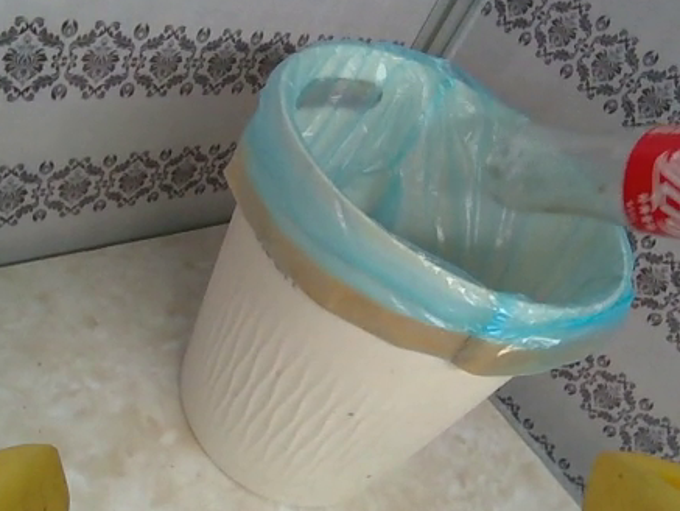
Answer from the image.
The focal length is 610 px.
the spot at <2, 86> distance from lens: 44cm
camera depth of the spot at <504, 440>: 68cm
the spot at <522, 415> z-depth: 77cm
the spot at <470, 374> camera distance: 36cm
